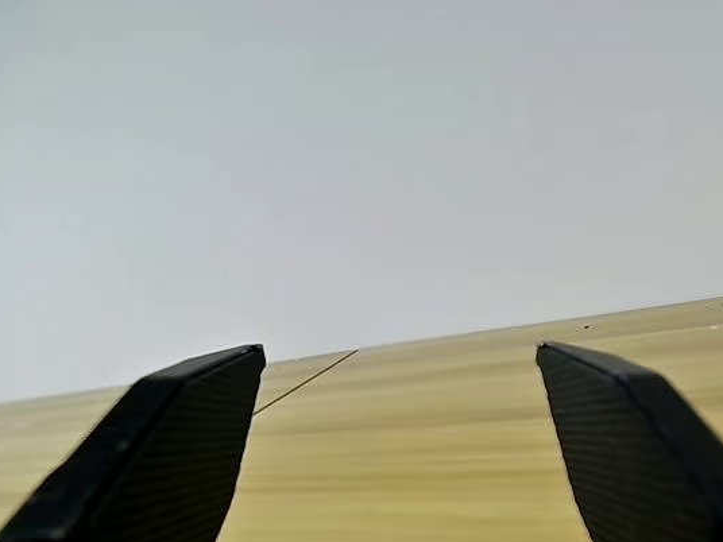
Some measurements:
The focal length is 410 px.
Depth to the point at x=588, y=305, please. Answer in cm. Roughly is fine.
around 55 centimetres
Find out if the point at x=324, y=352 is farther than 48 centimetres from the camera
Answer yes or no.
yes
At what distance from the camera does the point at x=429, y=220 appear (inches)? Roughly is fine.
around 23 inches
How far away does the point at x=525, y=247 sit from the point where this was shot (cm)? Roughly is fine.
around 56 centimetres
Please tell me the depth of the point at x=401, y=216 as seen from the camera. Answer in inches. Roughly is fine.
around 24 inches
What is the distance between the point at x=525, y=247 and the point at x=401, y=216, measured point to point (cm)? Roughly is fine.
around 18 centimetres
